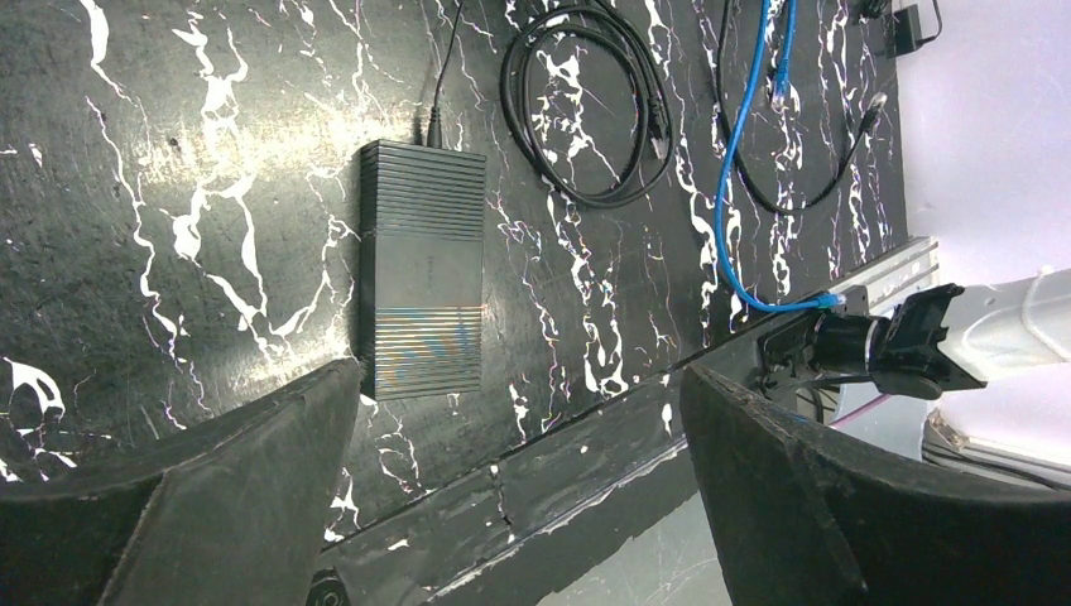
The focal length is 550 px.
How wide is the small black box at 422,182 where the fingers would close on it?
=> Roughly 0.068 m.
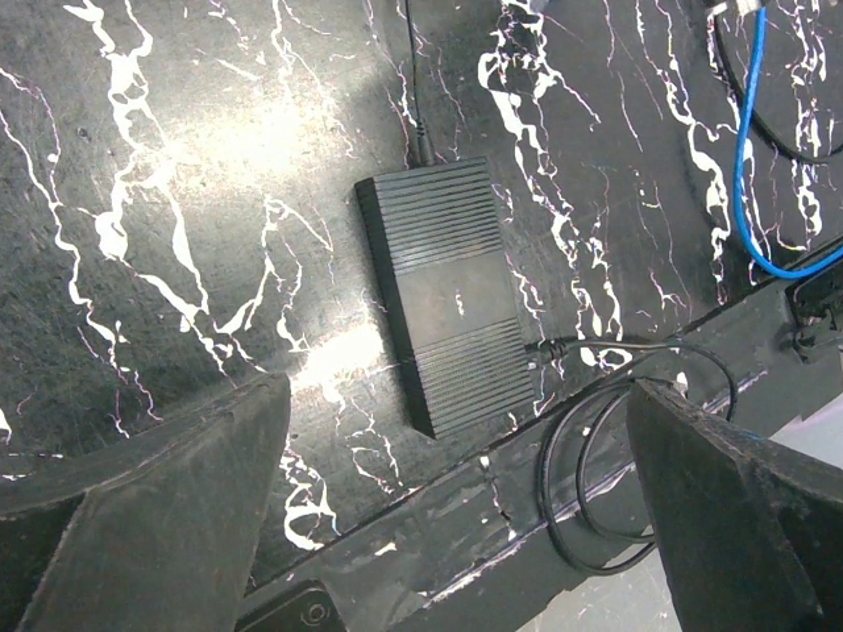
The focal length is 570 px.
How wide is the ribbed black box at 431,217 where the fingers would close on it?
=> Roughly 0.068 m.
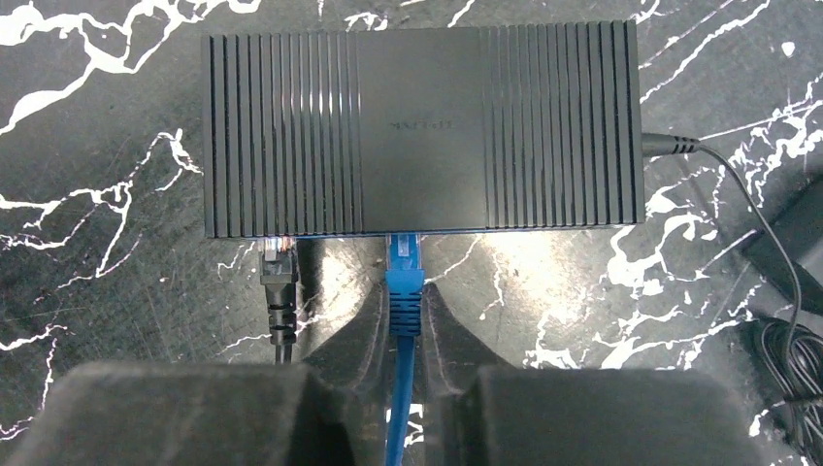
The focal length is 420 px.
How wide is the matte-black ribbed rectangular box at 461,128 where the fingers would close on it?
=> Roughly 0.058 m.
